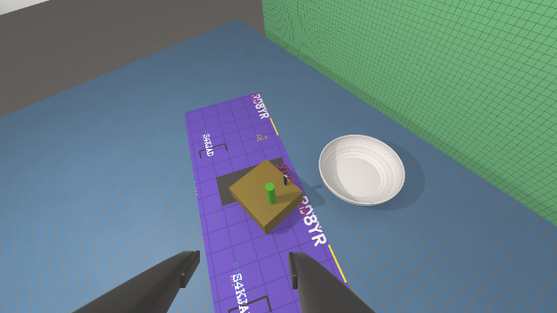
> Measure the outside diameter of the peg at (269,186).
~0.6 in.
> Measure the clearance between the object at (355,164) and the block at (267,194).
~1.9 in.
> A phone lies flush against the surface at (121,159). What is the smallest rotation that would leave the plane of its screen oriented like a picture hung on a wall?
~90°.
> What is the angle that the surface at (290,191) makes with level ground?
~0°.
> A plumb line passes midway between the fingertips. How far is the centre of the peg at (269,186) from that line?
~6.7 in.
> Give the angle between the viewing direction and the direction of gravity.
~35°.
